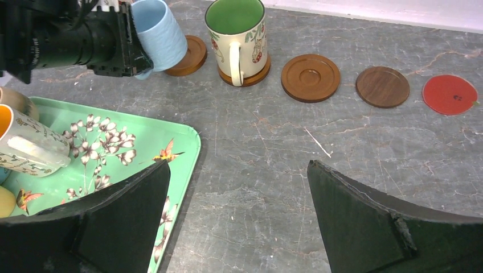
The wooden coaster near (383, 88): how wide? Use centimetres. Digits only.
9.1
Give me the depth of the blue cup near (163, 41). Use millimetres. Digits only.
415
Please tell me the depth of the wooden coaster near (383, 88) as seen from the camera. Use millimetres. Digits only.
441
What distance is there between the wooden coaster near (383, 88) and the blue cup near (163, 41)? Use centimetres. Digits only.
39.5
